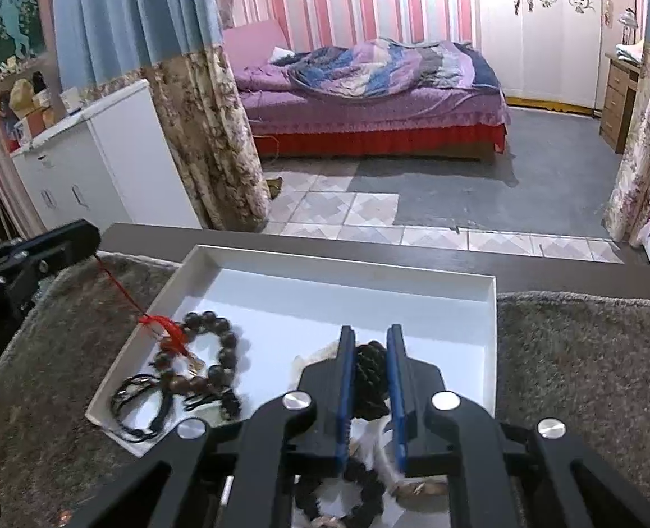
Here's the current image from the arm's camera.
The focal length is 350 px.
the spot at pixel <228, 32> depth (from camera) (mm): 2728
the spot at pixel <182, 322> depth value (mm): 338
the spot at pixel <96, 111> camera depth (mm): 889
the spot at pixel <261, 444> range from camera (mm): 67
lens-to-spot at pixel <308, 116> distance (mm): 2051
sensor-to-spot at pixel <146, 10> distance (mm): 1067
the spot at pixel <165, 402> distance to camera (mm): 278
